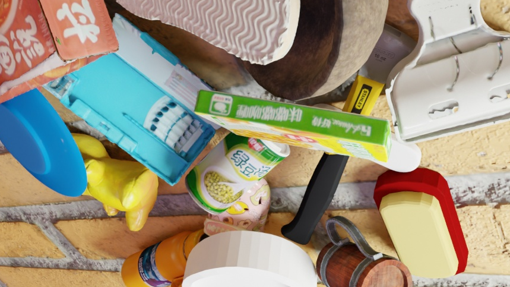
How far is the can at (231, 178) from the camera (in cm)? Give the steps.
Edge pixels: (208, 212), (285, 143)
Physical span parallel to the image plane ≈ 12.4 cm
Apparent span = √((285 − 208)² + (212 − 143)²) = 103 px
Focal length ≈ 540 px
Distance = focal length × physical span ÷ apparent span = 540 × 12.4 ÷ 103 = 65.0 cm
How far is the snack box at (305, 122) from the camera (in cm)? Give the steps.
Edge pixels: (194, 108), (391, 142)
Physical span parallel to the image plane ≈ 19.0 cm
Apparent span = √((391 − 194)² + (142 − 108)²) = 200 px
Distance = focal length × physical span ÷ apparent span = 540 × 19.0 ÷ 200 = 51.3 cm
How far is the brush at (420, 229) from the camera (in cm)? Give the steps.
Edge pixels: (405, 172), (437, 277)
Physical span parallel to the image plane ≈ 13.3 cm
Apparent span = √((437 − 405)² + (277 − 172)²) = 110 px
Distance = focal length × physical span ÷ apparent span = 540 × 13.3 ÷ 110 = 65.3 cm
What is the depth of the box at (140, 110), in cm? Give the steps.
Edge pixels: (48, 83), (178, 181)
Physical span parallel to the image plane ≈ 19.7 cm
Apparent span = √((178 − 48)² + (181 − 83)²) = 163 px
Distance = focal length × physical span ÷ apparent span = 540 × 19.7 ÷ 163 = 65.3 cm
